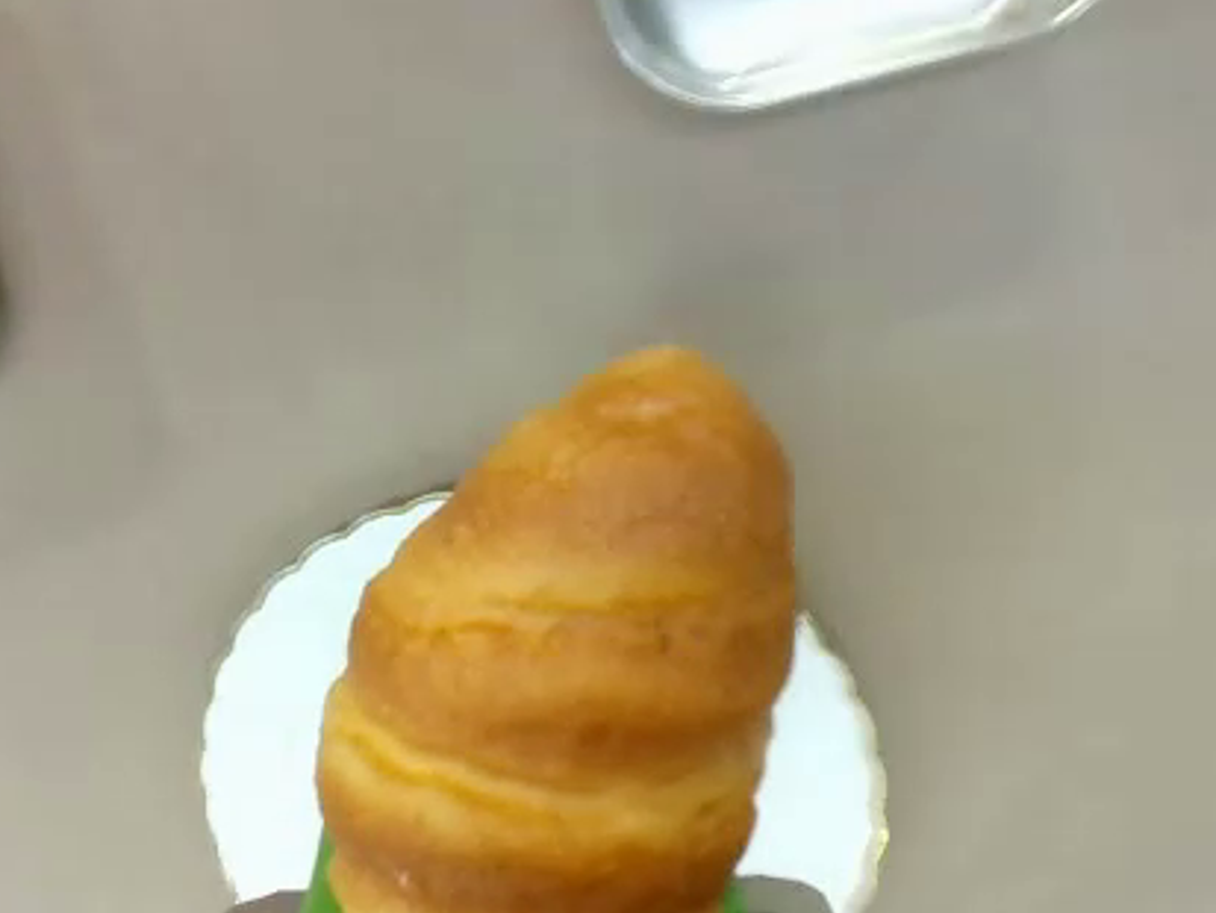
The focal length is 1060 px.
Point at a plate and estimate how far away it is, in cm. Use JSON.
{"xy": [822, 793], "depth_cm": 30.8}
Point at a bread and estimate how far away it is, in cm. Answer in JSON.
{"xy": [546, 720], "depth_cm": 9.5}
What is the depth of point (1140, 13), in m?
0.233
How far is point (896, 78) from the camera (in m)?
0.257
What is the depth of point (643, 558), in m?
0.097
